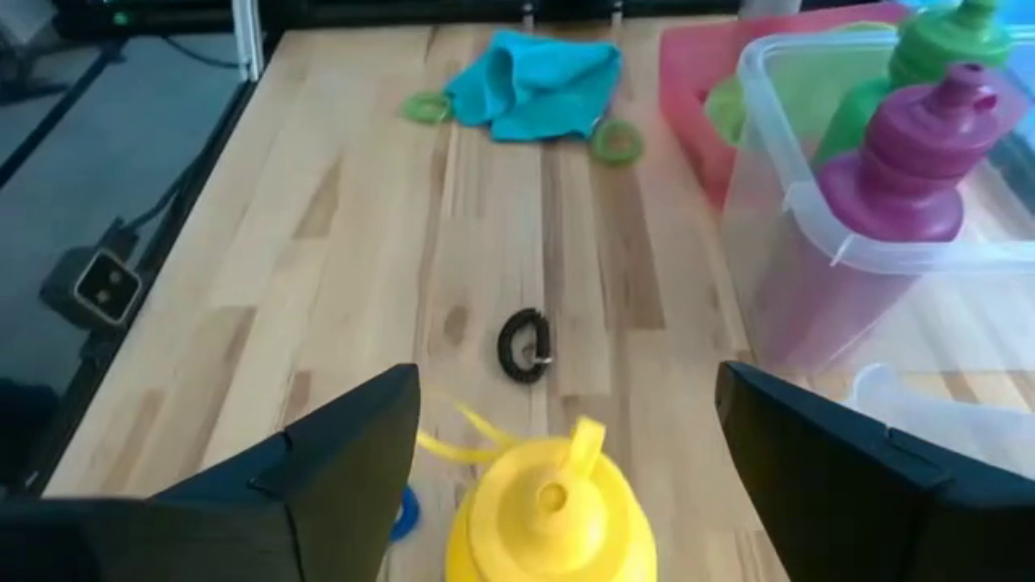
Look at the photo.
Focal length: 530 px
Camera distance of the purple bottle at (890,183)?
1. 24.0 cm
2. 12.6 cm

1

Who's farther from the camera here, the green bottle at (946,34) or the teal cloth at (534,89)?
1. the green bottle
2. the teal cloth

2

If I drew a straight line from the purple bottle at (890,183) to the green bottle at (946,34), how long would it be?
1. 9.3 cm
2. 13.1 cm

1

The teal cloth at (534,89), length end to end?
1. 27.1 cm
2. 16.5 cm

2

